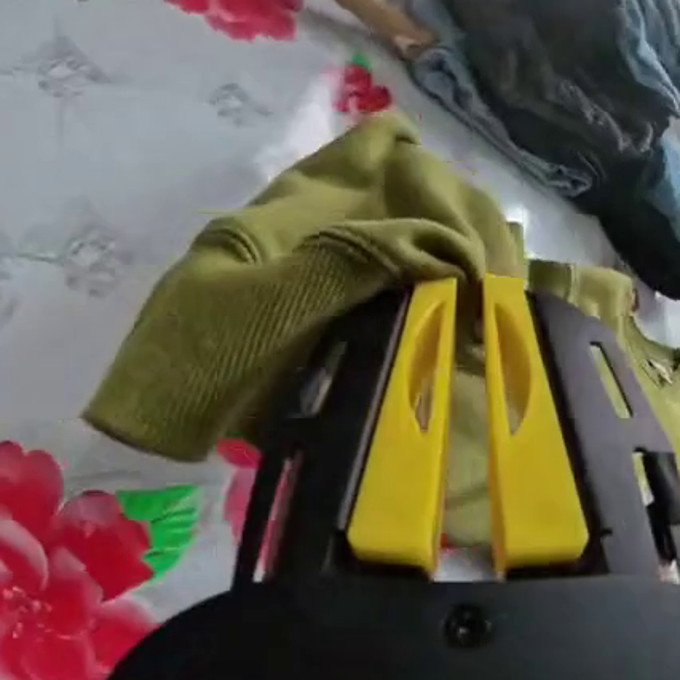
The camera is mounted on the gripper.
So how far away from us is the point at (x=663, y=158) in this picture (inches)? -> The camera is 24.5 in from the point at (x=663, y=158).
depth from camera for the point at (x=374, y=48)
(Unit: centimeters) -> I'd estimate 49.9 cm.
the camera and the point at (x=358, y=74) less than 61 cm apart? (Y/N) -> Y
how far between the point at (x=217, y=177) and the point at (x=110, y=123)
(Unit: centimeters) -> Roughly 10.1 cm.
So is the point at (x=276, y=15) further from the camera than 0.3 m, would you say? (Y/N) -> Y
